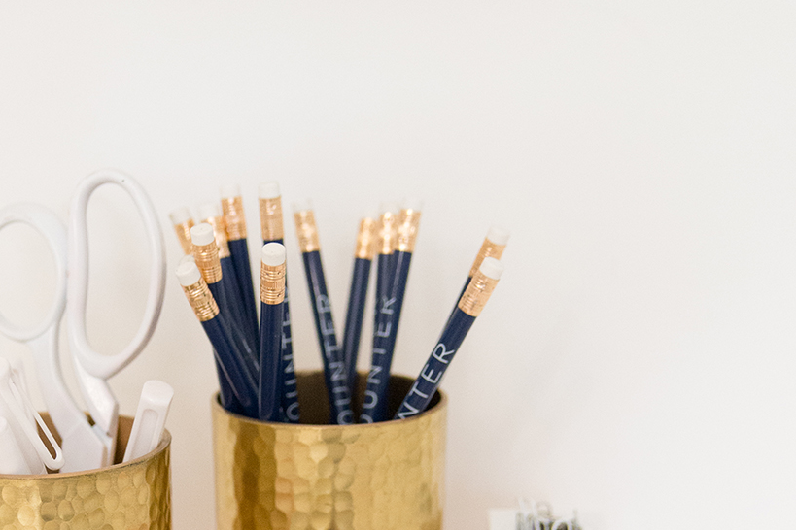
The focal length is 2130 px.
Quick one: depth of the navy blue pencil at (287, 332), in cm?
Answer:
Estimated at 73.8 centimetres.
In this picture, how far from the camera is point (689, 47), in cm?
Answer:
Its depth is about 79.9 centimetres.
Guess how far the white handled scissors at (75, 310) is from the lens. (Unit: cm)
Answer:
About 75.4 centimetres from the camera.
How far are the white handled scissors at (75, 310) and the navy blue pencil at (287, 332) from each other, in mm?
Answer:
About 76 millimetres, straight-line.
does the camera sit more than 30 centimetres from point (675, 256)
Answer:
Yes
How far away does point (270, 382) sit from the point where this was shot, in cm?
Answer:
Close to 73.3 centimetres.
